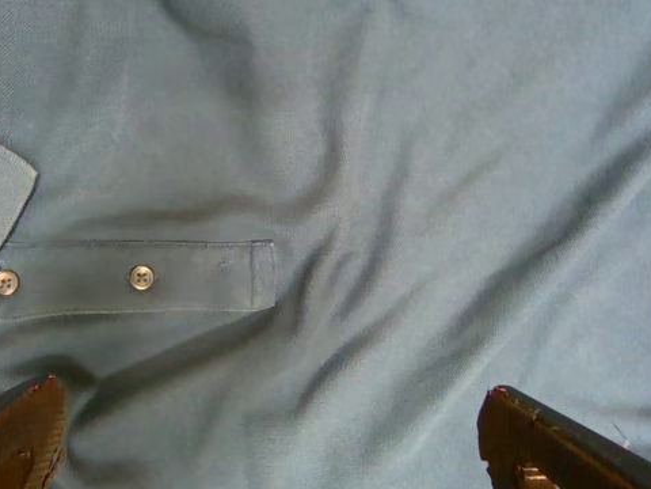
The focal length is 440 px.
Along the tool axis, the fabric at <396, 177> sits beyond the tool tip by 0.163 meters.
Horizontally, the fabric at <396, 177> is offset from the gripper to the right.
